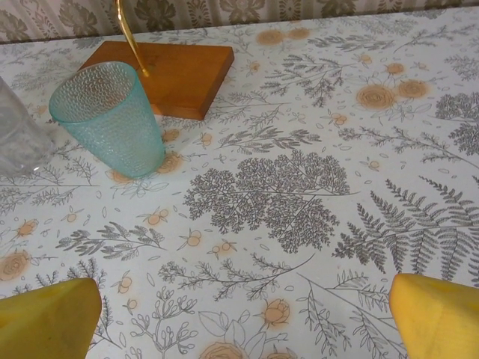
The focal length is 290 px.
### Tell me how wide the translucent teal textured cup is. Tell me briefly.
0.067 m wide.

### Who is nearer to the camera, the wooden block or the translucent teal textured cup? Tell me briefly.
The translucent teal textured cup is in front.

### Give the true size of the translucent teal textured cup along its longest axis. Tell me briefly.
Maybe 0.108 m.

